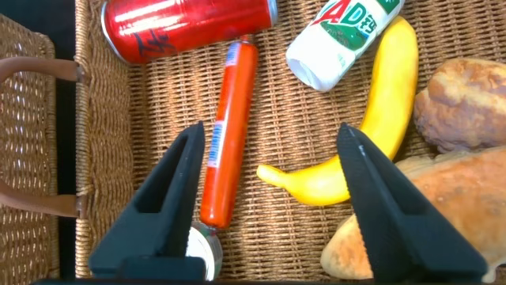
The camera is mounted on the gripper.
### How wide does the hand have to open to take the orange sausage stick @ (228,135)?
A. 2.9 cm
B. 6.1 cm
A.

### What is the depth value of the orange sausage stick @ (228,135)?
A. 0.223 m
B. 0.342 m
A.

